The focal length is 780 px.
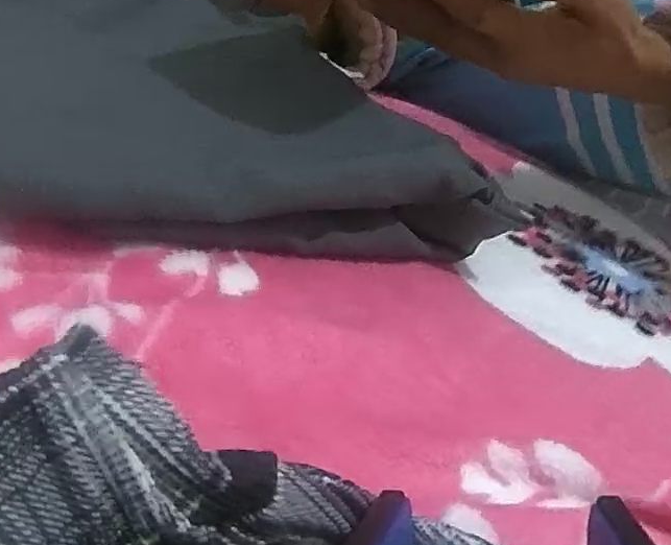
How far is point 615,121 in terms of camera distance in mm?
463

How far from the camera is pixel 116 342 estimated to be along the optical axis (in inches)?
7.56

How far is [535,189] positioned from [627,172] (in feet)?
0.235

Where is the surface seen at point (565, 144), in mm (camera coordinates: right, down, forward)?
(147, -85, 493)

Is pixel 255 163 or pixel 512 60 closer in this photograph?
pixel 255 163

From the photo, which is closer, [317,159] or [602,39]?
[317,159]

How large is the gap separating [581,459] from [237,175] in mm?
140

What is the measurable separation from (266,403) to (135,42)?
173mm

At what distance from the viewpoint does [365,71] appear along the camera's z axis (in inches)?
20.59

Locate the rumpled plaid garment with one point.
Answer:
(0,505)

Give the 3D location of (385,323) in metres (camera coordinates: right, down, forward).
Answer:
(0.016, 0.016, 0.255)

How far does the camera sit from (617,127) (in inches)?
18.31

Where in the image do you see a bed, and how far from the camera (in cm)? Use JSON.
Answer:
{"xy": [387, 369], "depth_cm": 23.1}

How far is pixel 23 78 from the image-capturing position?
0.243 meters

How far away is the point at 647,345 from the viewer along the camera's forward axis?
33.5 cm

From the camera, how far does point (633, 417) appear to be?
0.885 ft

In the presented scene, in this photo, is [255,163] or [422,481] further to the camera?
[255,163]

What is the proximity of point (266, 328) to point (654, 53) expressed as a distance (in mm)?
248

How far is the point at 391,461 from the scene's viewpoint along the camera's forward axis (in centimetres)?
19.3
